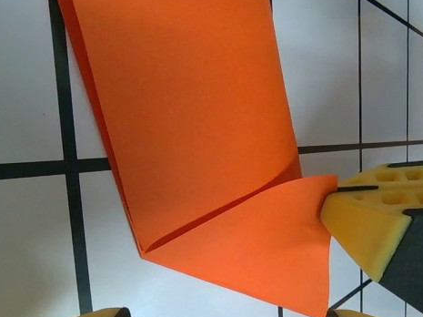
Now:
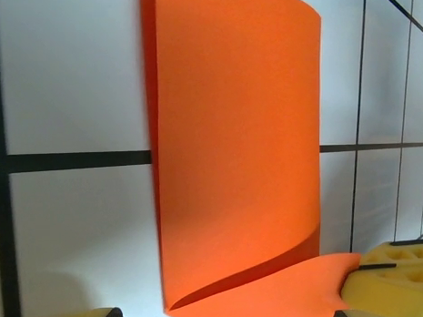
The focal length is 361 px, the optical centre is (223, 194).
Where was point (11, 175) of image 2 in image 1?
[79, 174]
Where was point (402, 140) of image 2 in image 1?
[407, 138]
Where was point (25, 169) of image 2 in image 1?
[88, 170]
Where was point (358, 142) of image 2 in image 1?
[362, 141]
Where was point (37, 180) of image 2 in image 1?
[97, 178]
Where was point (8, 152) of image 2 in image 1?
[77, 157]
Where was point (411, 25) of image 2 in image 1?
[409, 30]
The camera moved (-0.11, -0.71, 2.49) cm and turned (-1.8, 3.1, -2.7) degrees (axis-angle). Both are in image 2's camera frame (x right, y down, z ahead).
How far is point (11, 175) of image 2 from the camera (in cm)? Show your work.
Same point in image 1: (79, 174)
Lens distortion: small
With the camera's turn undone = (79, 174) rotated by (1.8, -3.1, 2.7) degrees = (57, 155)
Parallax in x = 57 - 11 = 46 px
Pixels from centre = 57 - 223 = -166 px
Depth = (focal length · move right - pixels from centre · move ahead) / parallax = (361 · (-0.11) - (-166) · 2.49) / 46 = (-39.71 - (-413.34)) / 46 = 373.63 / 46 = 8.1 cm
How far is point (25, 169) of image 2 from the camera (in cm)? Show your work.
Same point in image 1: (88, 170)
Lens distortion: small
With the camera's turn undone = (88, 170) rotated by (1.8, -3.1, 2.7) degrees = (66, 151)
Parallax in x = 66 - 25 = 41 px
Pixels from centre = 66 - 223 = -157 px
Depth = (focal length · move right - pixels from centre · move ahead) / parallax = (361 · (-0.11) - (-157) · 2.49) / 41 = (-39.71 - (-390.93)) / 41 = 351.22 / 41 = 8.6 cm
